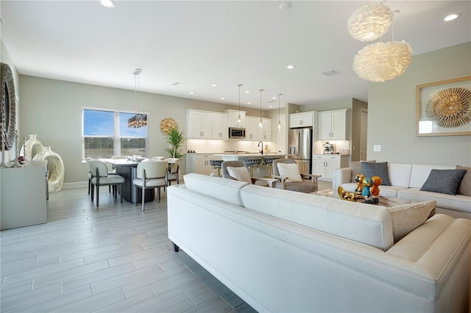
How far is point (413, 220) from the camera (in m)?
1.255
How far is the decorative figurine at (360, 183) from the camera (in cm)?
286.9
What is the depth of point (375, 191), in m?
2.695
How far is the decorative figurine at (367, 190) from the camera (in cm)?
269.5
